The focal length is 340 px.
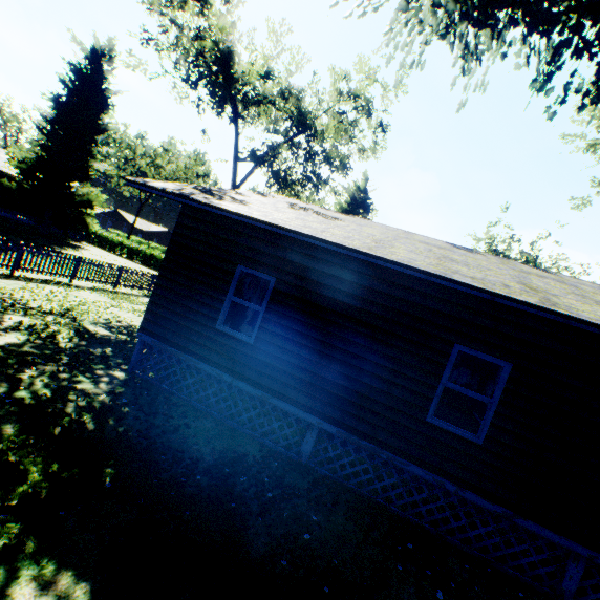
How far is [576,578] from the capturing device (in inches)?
212

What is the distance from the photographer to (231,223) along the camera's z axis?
8.15 metres

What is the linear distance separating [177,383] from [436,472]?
663 centimetres

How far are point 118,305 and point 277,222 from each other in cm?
1196

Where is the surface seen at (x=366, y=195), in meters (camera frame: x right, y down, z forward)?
(6.56, -10.12, 32.71)

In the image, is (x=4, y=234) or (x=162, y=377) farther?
(x=4, y=234)

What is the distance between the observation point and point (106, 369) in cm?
841

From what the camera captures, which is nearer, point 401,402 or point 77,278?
point 401,402

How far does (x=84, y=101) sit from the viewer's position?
34516 millimetres

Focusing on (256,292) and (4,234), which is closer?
(256,292)

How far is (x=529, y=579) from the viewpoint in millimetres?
5668

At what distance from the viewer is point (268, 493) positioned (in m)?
5.72

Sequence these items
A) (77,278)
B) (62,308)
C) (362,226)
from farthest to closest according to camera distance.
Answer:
(77,278), (62,308), (362,226)

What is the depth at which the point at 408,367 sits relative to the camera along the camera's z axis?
6552 millimetres

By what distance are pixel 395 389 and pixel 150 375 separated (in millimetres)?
6368

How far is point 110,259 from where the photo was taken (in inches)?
1328

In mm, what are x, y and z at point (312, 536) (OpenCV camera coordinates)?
(194, 3623, 5046)

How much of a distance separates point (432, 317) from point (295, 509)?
4.26 meters

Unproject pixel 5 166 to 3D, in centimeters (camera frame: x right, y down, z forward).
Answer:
(-2815, -1278, 3358)

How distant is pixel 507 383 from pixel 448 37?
463 inches

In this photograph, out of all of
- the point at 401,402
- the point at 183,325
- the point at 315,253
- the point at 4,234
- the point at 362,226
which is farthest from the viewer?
the point at 4,234

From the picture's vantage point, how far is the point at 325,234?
6.53 meters

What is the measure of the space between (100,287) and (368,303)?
1638 cm
